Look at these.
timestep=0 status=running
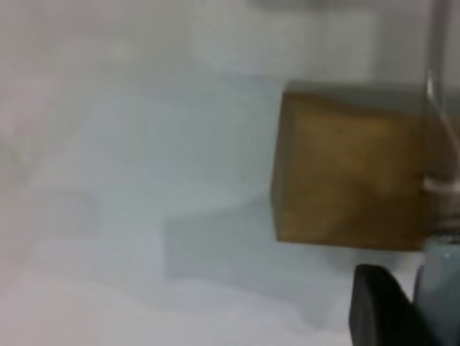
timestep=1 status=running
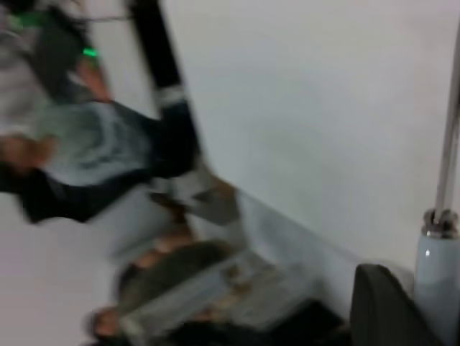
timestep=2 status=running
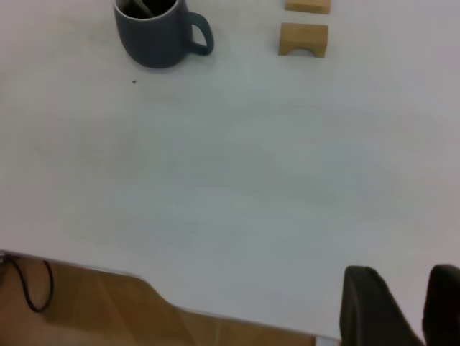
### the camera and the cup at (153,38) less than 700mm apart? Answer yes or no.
yes

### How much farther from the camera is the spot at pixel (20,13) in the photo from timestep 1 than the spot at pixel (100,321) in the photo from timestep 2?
813mm

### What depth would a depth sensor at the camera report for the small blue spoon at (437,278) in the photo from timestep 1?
about 112mm

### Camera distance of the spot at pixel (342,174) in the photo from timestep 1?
about 520mm

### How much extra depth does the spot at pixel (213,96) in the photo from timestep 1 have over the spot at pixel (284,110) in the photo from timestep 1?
about 156mm

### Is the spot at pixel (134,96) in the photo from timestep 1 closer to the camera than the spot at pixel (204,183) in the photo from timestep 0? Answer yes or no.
no

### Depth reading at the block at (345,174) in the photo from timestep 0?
about 95mm

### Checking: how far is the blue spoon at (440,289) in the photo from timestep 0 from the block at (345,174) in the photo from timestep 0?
about 42mm

